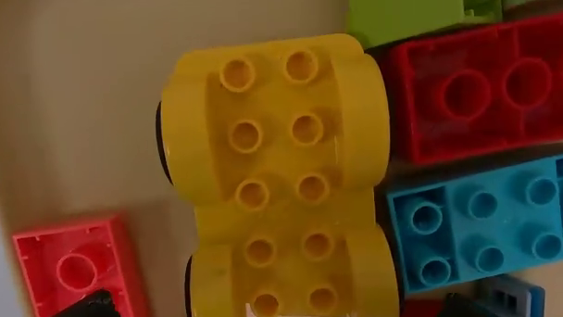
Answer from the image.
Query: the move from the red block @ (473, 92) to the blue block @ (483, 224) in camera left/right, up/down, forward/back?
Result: 0.7cm right, then 3.7cm down, then 0.8cm forward
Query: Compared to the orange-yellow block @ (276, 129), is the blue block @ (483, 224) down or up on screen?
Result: down
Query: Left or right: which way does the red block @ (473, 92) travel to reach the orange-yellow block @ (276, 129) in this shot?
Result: left
